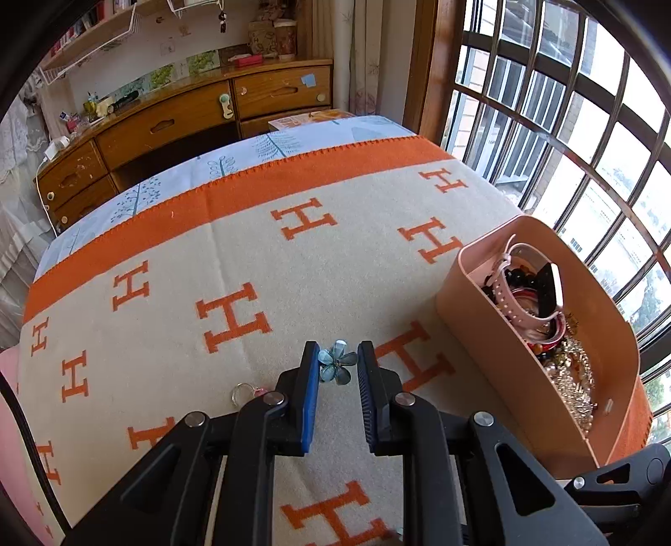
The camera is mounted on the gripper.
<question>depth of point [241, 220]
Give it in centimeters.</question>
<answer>22.0 centimeters</answer>
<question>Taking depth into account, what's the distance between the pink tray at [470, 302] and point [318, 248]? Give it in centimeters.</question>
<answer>11.9 centimeters</answer>
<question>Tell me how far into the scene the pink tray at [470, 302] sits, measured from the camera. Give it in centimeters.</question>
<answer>13.4 centimeters</answer>
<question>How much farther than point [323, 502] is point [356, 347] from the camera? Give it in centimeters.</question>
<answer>5.3 centimeters</answer>
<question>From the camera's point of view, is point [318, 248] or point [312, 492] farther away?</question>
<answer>point [318, 248]</answer>
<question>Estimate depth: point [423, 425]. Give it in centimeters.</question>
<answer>6.4 centimeters</answer>
